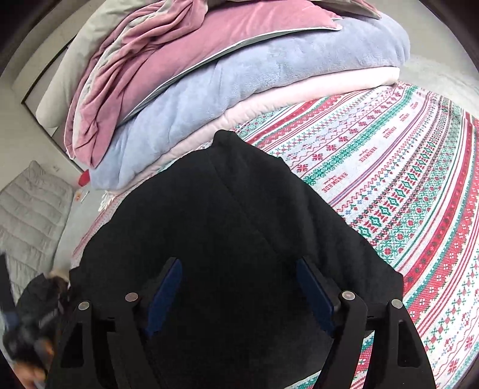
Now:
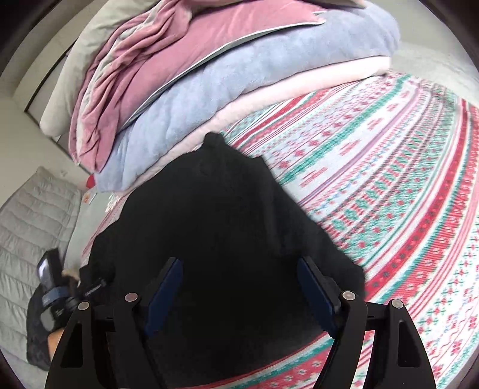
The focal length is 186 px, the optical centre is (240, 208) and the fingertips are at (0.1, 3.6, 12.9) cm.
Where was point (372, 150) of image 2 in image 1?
[390, 158]
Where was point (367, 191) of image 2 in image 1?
[388, 197]
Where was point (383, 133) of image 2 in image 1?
[398, 141]
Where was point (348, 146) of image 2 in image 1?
[366, 152]
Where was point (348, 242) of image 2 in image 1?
[375, 248]
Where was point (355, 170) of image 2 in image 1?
[375, 177]
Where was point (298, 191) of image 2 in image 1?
[322, 195]
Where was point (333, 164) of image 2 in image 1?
[353, 170]
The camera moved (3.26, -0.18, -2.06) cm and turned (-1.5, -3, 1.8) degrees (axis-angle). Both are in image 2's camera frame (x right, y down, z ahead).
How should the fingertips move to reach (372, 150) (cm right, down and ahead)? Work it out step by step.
Same point in image 1: (390, 158)
Lens distortion: too large to triangulate
Depth ≈ 18.8 cm
Right of the camera ≈ 17.2 cm
Down from the camera ≈ -7.5 cm
Offset = (right, down, depth) - fingertips = (17.2, -7.5, 18.8) - (0.1, 3.6, 12.9) = (17.1, -11.1, 5.9) cm
Between the fingers? no
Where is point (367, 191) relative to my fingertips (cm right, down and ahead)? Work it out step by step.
Same point in image 1: (388, 197)
Lens distortion: too large to triangulate
Depth ≈ 16.9 cm
Right of the camera ≈ 13.9 cm
Down from the camera ≈ -1.9 cm
Offset = (right, down, depth) - fingertips = (13.9, -1.9, 16.9) - (0.1, 3.6, 12.9) = (13.8, -5.5, 4.0) cm
Between the fingers? no
